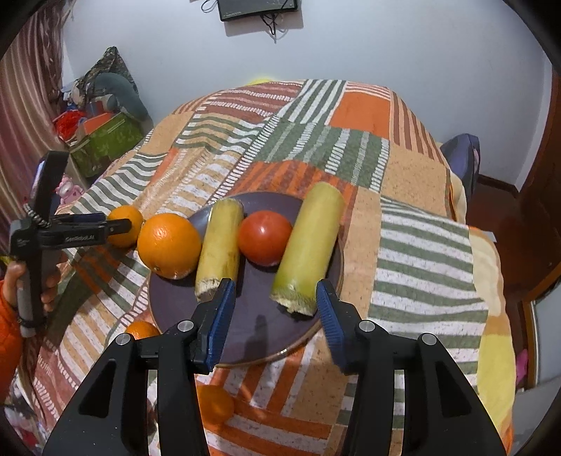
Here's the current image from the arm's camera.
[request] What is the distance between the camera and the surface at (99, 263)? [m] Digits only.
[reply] 0.24
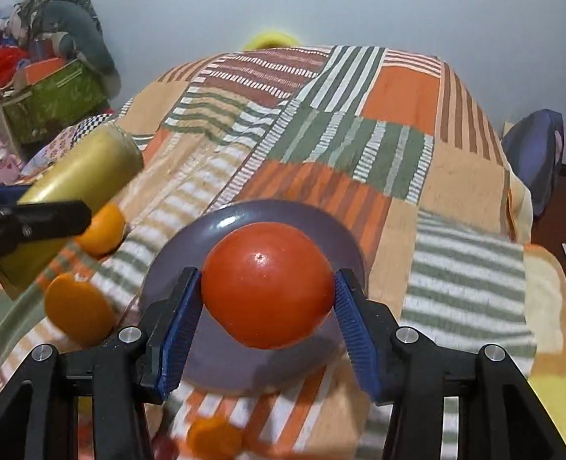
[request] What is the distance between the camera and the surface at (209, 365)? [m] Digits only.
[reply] 0.21
